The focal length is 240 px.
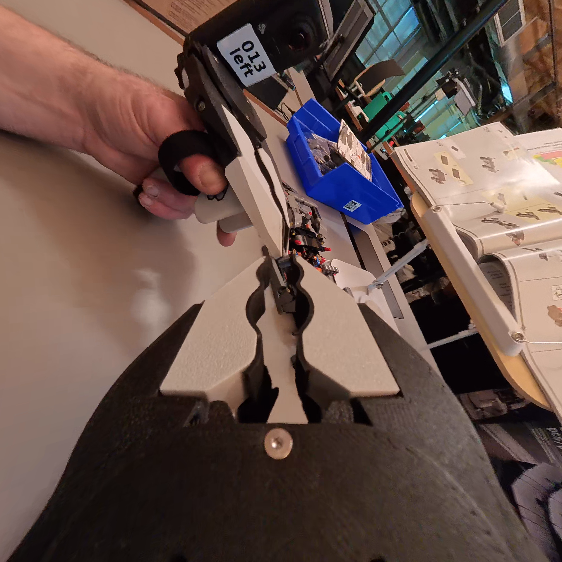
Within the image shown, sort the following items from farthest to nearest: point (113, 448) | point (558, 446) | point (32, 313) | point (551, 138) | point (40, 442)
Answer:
point (551, 138) > point (558, 446) > point (32, 313) > point (40, 442) > point (113, 448)

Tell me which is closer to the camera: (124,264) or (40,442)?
(40,442)

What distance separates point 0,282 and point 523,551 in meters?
0.250

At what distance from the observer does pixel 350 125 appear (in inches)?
93.72

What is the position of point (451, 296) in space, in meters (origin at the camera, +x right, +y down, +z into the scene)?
(0.832, 0.077, 1.152)

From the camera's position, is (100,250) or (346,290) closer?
(100,250)

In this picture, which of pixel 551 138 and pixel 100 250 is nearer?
pixel 100 250

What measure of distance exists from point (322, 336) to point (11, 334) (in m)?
0.189

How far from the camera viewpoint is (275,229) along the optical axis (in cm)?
15.0

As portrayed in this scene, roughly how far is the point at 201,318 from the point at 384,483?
69 millimetres

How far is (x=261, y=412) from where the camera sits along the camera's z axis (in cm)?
21.7

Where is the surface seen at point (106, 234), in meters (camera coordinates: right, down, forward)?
(-0.152, -0.041, 0.206)

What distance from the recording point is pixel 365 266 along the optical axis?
1.759 feet

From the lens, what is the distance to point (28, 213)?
0.581 ft

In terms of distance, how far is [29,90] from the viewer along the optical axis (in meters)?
0.163

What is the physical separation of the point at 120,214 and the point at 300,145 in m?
0.424

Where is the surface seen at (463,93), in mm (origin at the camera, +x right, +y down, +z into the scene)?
(1348, -1382, 1738)

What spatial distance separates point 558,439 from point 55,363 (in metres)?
0.517

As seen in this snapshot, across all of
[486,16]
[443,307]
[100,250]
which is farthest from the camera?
[443,307]

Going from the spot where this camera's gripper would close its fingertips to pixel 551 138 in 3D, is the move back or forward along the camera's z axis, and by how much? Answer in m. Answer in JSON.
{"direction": "forward", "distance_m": 0.275}

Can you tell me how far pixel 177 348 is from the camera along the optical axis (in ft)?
0.246

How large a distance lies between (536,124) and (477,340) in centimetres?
715.9

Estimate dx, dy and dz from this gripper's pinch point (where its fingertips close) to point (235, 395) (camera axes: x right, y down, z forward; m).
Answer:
(-0.014, 0.048, -0.083)

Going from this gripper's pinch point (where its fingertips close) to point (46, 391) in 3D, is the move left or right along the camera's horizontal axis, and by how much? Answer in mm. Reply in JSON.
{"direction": "left", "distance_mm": 140}

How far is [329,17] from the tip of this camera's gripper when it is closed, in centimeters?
17.3

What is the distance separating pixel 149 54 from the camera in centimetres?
37.8

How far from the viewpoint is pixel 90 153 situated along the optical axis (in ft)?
0.636
